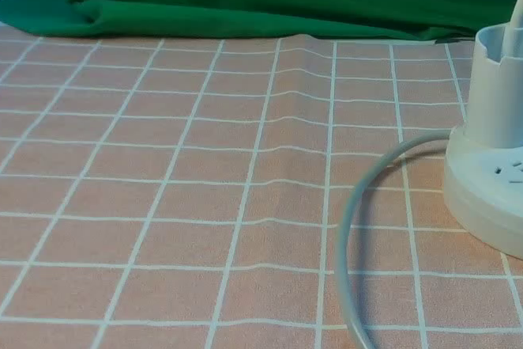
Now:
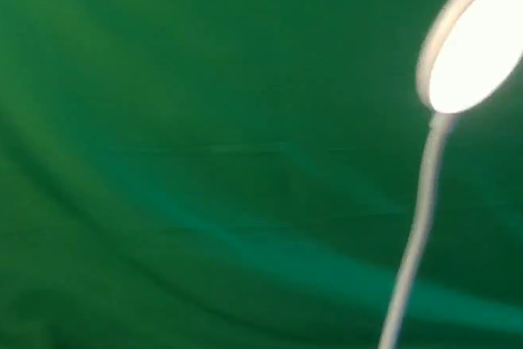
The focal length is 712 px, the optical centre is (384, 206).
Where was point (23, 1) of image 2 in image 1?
out of view
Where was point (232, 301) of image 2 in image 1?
out of view
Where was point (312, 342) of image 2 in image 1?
out of view
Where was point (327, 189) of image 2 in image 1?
out of view
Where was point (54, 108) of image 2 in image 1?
out of view
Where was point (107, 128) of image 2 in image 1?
out of view
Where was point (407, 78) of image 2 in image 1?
out of view
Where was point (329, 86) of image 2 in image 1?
out of view
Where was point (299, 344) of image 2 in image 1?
out of view
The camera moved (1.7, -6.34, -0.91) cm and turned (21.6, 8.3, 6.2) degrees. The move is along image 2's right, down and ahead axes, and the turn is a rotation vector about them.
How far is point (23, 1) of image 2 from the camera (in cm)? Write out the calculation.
Match in image 1: out of view, so can't triangulate
Depth by eye ≈ 55.1 cm
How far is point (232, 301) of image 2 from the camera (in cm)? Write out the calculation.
Match in image 1: out of view, so can't triangulate
Depth by eye ≈ 59.9 cm
